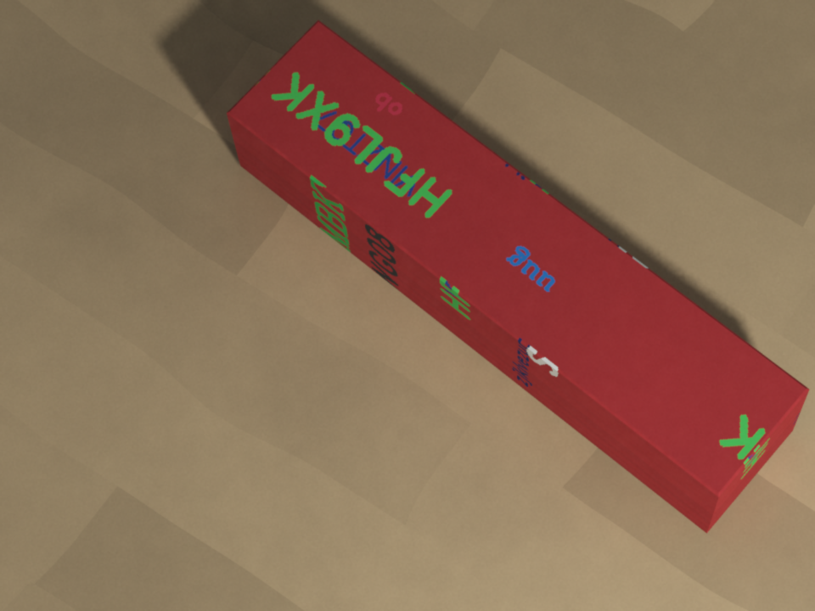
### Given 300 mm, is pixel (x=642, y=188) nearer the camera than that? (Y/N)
N

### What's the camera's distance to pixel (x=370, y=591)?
Roughly 614 mm from the viewpoint.

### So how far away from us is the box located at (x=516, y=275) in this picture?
Close to 608 mm.

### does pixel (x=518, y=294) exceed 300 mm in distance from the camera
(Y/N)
Y

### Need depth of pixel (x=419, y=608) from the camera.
Approximately 611 mm.

